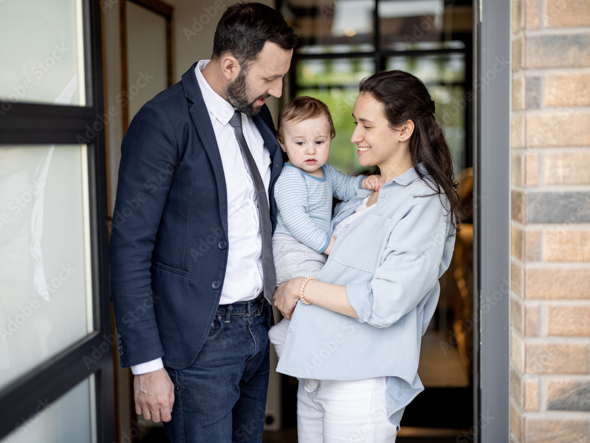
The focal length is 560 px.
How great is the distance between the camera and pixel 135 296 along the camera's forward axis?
1479mm

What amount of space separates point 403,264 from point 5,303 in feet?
3.49

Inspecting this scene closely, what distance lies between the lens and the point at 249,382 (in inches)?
72.6

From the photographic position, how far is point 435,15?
5.37 metres

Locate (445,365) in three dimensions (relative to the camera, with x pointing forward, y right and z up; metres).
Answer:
(4.66, 1.25, -1.20)

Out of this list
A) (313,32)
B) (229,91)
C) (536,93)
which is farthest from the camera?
(313,32)

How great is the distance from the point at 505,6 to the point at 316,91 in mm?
3506

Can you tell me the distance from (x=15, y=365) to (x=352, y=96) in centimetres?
397

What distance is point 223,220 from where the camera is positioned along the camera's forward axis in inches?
61.0

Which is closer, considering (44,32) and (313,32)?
(44,32)

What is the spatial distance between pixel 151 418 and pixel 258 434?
47 cm

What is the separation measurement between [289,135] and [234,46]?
326 millimetres

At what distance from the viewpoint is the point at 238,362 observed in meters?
1.65

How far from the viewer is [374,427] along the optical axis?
5.13 ft

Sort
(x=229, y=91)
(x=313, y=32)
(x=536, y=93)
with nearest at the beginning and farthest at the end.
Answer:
(x=536, y=93) → (x=229, y=91) → (x=313, y=32)

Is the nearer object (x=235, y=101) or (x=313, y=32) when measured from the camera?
(x=235, y=101)

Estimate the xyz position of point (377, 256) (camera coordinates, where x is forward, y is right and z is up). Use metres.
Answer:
(1.55, 0.23, -0.10)

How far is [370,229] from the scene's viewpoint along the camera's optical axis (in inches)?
61.3

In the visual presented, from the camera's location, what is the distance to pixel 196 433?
161 centimetres

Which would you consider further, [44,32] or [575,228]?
[44,32]

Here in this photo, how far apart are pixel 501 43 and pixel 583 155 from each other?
36 centimetres

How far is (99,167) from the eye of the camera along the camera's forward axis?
1.87 meters

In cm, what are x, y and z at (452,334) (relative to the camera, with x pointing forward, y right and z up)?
(509, 143, -102)
